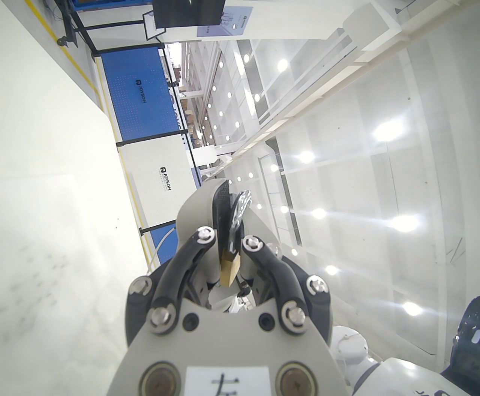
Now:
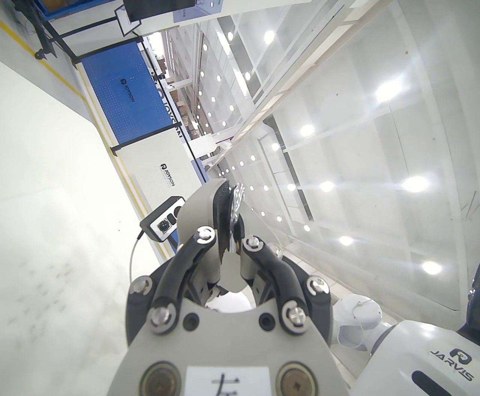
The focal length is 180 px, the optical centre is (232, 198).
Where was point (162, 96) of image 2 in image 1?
[174, 103]
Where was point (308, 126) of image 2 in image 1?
[308, 153]
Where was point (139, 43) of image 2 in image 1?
[160, 49]
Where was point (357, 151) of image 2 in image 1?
[351, 184]
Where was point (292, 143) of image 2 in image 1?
[291, 166]
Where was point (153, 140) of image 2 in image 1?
[157, 142]
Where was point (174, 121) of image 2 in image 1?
[181, 128]
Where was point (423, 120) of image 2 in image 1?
[417, 163]
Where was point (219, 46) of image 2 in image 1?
[235, 65]
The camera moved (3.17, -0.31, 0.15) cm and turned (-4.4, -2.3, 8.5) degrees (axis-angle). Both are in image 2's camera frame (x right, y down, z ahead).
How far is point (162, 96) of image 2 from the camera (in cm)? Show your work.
Same point in image 1: (174, 103)
Lens distortion: small
Corrected for the turn = (174, 103) rotated by (4.4, 2.3, -8.5) degrees = (165, 96)
Disparity in x = 165 - 162 = 3 px, too small to triangulate
Estimated depth ≈ 271.2 cm
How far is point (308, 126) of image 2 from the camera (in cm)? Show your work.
Same point in image 1: (308, 153)
Lens distortion: small
Corrected for the turn = (308, 153) rotated by (4.4, 2.3, -8.5) degrees = (310, 125)
Disparity in x = 310 - 308 = 2 px, too small to triangulate
Estimated depth ≈ 468.8 cm
